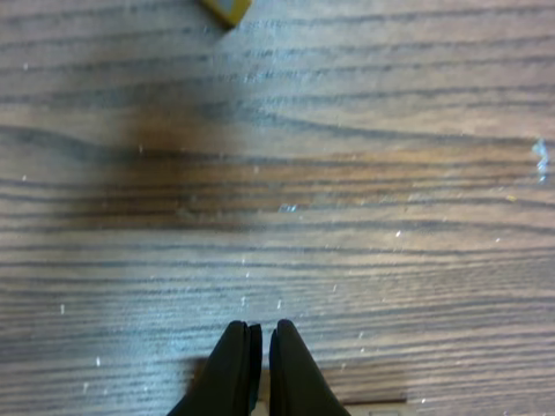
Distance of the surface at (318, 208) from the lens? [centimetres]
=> 12.7
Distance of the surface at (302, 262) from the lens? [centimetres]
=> 13.1
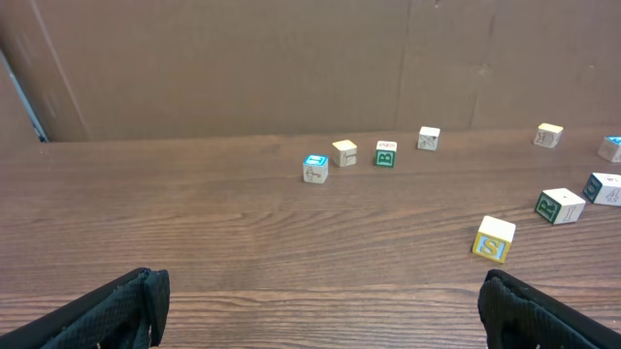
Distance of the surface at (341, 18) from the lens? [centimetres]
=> 53.6
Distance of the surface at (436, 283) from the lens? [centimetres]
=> 30.0
